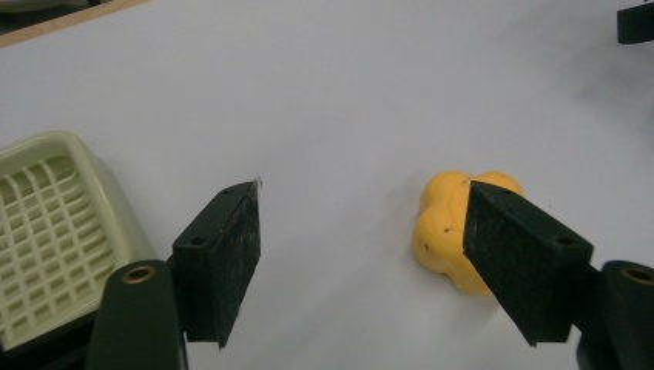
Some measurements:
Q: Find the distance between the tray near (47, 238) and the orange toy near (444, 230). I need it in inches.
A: ~8.0 inches
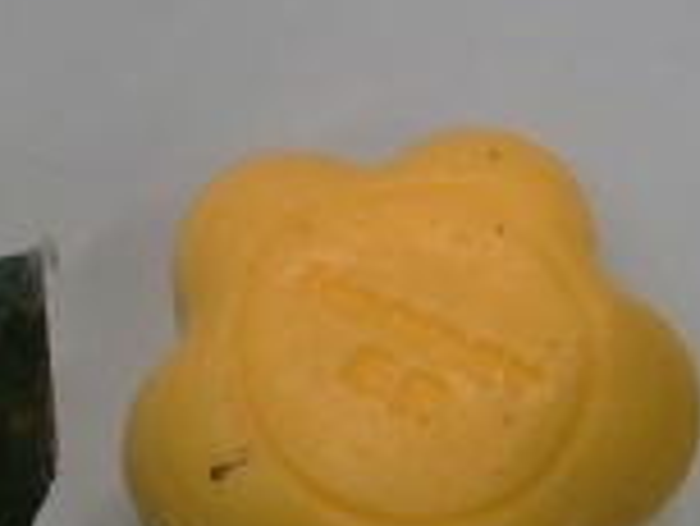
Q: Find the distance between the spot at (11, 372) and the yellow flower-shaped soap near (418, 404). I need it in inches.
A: ~1.7 inches
